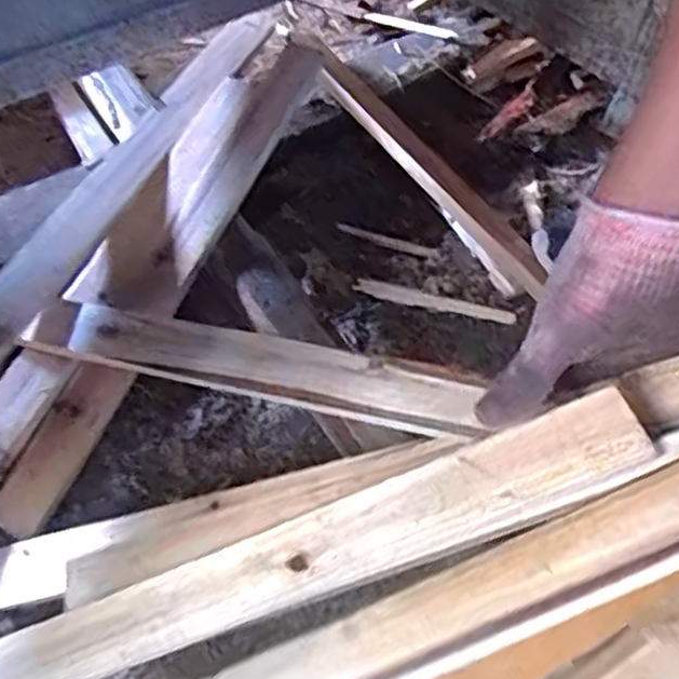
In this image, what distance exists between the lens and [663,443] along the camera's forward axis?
400 millimetres

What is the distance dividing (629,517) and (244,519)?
23.9cm

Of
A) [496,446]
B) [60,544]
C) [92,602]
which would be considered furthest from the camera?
[60,544]

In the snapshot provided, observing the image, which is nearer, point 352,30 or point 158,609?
point 158,609

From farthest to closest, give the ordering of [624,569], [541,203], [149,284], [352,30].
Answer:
[352,30]
[541,203]
[149,284]
[624,569]

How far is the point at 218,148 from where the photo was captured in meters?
0.673

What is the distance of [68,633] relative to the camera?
1.541 ft

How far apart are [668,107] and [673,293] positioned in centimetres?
10.1

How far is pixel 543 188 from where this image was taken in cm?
81.0

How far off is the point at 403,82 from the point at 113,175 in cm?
36.5

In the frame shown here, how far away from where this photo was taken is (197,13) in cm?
69.2

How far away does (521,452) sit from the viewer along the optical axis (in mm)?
411

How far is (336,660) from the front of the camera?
37.4 cm

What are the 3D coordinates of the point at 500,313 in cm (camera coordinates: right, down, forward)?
(15.2, -2.6, 70.7)

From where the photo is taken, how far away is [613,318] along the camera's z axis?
0.396m

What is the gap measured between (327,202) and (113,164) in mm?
227

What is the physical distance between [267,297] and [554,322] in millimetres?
292

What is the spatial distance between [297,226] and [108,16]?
0.260m

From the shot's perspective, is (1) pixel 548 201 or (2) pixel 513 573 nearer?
(2) pixel 513 573

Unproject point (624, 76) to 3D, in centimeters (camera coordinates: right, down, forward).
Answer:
(27.1, -25.0, 69.3)

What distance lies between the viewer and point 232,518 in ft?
1.613

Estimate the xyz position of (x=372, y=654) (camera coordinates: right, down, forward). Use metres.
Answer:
(0.016, 0.148, 0.367)

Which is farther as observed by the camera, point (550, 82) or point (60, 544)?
point (550, 82)
